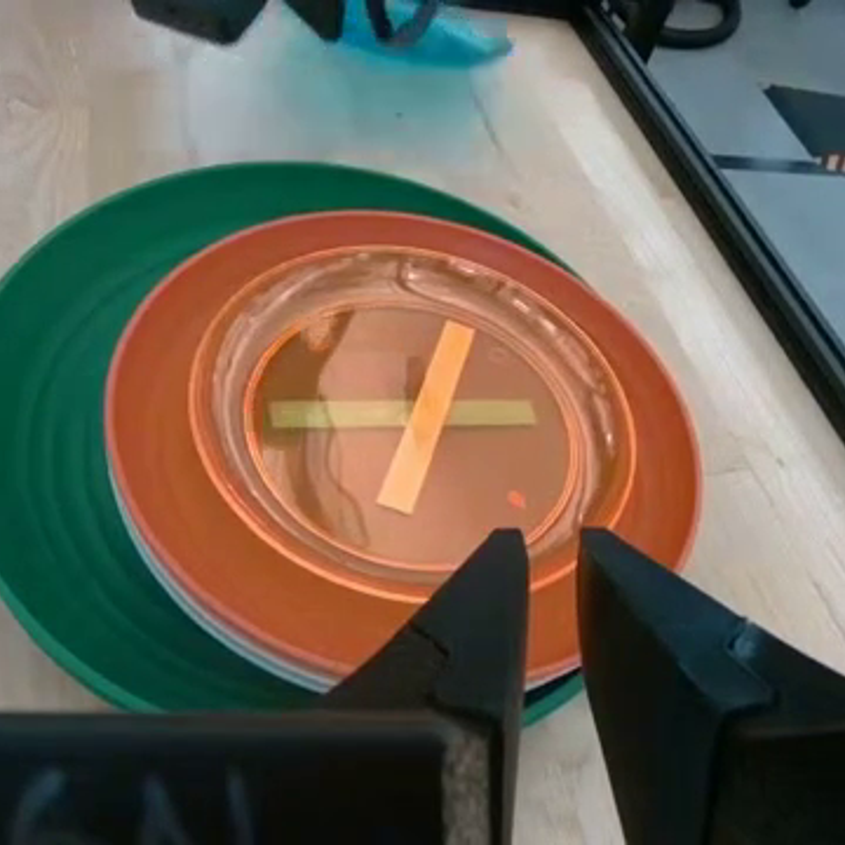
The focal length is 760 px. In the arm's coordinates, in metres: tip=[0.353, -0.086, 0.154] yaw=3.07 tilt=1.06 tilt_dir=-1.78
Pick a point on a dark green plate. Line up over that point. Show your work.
Dark green plate: pixel (97, 611)
Where the gripper would land: (385, 816)
Offset right in the picture: about -0.093 m
Offset up in the picture: about 0.043 m
Picture right, in the arm's axes = (cos(yaw), sin(yaw)) = (cos(3.07), sin(3.07)) = (-0.997, 0.072)
Picture up, in the arm's axes = (-sin(yaw), cos(yaw)) = (-0.072, -0.997)
Move = offset right * picture right + offset up * picture up = -0.093 * (-0.997, 0.072) + 0.043 * (-0.072, -0.997) = (0.090, -0.050) m
Goal = tip + move = (0.353, -0.086) + (0.090, -0.050) = (0.443, -0.136) m
Distance to move = sqrt(0.090^2 + (-0.050)^2) = 0.103 m
Lined up already (within 0.02 m)? 0.103 >= 0.02, so no
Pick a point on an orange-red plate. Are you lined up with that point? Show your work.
Orange-red plate: pixel (289, 379)
Where the gripper would land: (385, 816)
Offset right in the picture: about -0.051 m
Offset up in the picture: about 0.135 m
Picture right, in the arm's axes = (cos(yaw), sin(yaw)) = (cos(3.07), sin(3.07)) = (-0.997, 0.072)
Picture up, in the arm's axes = (-sin(yaw), cos(yaw)) = (-0.072, -0.997)
Move = offset right * picture right + offset up * picture up = -0.051 * (-0.997, 0.072) + 0.135 * (-0.072, -0.997) = (0.041, -0.138) m
Goal = tip + move = (0.353, -0.086) + (0.041, -0.138) = (0.394, -0.224) m
Distance to move = sqrt(0.041^2 + (-0.138)^2) = 0.144 m
Lined up (within 0.02 m)? 0.144 >= 0.02, so no
